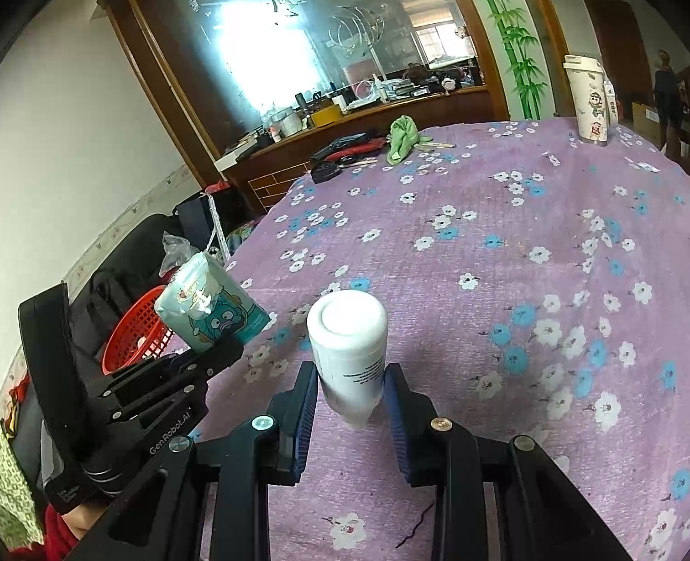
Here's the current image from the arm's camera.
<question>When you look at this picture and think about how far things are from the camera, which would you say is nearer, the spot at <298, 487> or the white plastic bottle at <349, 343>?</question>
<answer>the white plastic bottle at <349, 343></answer>
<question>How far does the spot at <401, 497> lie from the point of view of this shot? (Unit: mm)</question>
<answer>130 millimetres</answer>
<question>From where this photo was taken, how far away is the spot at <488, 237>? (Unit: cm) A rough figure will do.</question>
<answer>27 centimetres</answer>
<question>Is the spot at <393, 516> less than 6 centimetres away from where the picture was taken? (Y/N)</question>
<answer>N</answer>
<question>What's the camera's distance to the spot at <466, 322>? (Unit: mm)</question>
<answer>209 millimetres</answer>
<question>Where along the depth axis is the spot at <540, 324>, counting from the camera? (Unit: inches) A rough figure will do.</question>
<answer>7 inches</answer>
